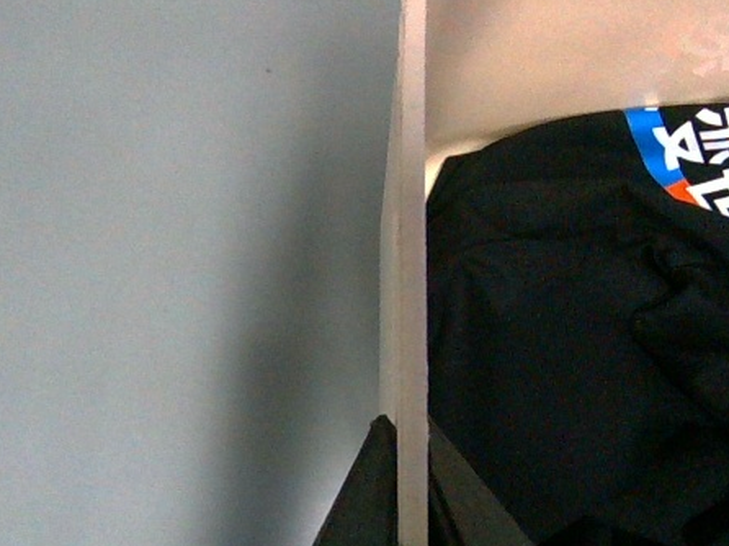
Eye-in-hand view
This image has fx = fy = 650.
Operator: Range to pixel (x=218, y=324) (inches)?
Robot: 17.4 inches.
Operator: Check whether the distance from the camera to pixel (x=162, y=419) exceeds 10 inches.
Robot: Yes.
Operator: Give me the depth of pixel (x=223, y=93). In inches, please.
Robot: 19.2 inches.
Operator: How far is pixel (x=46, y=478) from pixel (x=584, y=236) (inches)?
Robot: 14.2 inches.
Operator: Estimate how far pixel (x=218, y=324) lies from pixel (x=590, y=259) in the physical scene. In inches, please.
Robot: 10.2 inches.
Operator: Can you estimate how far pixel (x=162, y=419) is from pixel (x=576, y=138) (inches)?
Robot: 12.0 inches.
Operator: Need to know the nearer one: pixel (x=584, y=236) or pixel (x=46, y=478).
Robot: Pixel (x=584, y=236).
